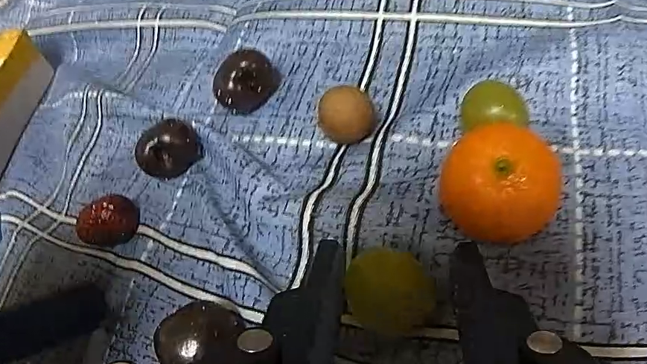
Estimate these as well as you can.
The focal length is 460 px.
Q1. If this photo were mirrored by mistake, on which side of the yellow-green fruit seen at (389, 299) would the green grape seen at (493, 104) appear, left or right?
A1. left

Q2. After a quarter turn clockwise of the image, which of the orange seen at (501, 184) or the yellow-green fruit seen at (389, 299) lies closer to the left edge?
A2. the yellow-green fruit

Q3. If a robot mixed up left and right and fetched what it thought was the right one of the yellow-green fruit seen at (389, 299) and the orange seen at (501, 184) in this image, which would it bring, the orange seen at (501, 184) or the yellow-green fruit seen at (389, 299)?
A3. the yellow-green fruit

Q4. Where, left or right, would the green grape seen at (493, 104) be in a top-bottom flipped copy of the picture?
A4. right

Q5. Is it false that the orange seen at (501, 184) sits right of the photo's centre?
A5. no

